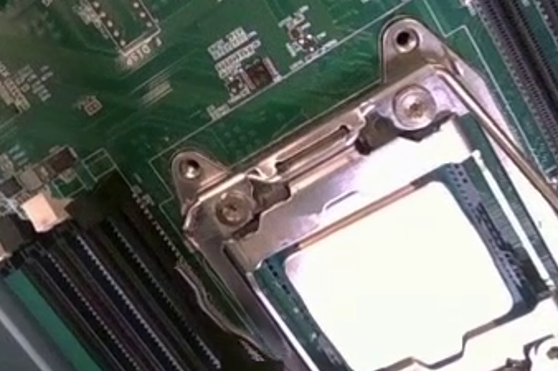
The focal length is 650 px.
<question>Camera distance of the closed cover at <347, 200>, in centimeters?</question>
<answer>14.5 centimeters</answer>
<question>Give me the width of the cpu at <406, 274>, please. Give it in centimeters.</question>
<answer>4.2 centimeters</answer>
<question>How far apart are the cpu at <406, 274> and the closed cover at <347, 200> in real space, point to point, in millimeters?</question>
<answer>23 millimeters</answer>
